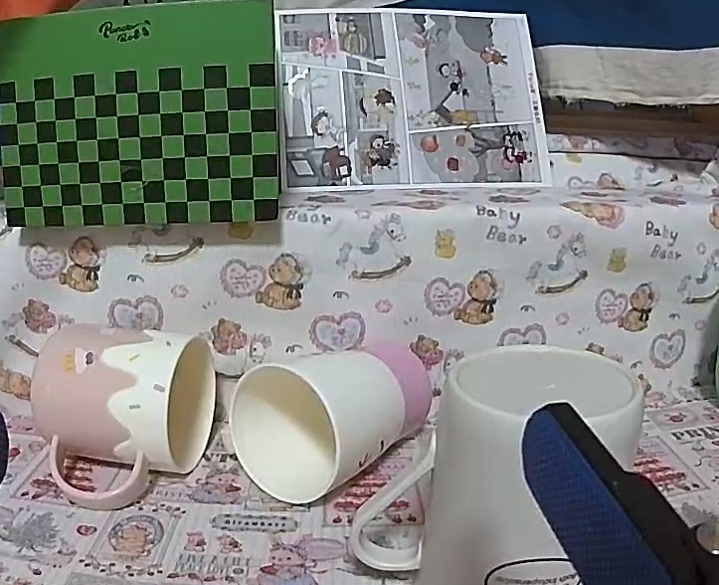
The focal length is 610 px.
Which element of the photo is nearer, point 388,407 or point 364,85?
point 388,407

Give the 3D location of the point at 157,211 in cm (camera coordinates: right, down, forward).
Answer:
(-11.9, -4.7, 34.6)

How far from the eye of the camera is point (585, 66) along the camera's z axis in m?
0.474

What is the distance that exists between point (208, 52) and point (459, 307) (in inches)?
9.01

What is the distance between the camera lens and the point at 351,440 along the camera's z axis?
0.991 feet

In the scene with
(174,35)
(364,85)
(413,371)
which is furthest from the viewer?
(364,85)

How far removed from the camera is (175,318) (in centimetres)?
38.3

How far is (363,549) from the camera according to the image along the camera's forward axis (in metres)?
0.245

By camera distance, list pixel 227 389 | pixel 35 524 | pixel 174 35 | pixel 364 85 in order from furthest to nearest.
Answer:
pixel 364 85
pixel 227 389
pixel 174 35
pixel 35 524

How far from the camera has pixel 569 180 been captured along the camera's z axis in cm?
50.2

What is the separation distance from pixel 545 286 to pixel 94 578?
13.02 inches

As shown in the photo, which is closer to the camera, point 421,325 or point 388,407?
point 388,407

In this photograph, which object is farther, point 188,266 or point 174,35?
point 188,266

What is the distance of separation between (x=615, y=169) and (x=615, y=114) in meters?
0.064

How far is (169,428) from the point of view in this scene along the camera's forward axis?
0.306 m

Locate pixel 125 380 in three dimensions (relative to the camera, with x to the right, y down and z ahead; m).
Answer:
(-0.123, 0.049, 0.307)

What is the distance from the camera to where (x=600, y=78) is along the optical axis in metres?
0.467

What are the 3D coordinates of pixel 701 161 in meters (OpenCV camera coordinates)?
(0.339, -0.115, 0.521)

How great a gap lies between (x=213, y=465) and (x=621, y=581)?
0.313 meters

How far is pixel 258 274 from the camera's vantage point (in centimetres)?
38.4

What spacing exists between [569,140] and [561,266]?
0.523 feet

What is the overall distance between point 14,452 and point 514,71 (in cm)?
49.0

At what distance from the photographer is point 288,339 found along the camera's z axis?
1.313 feet
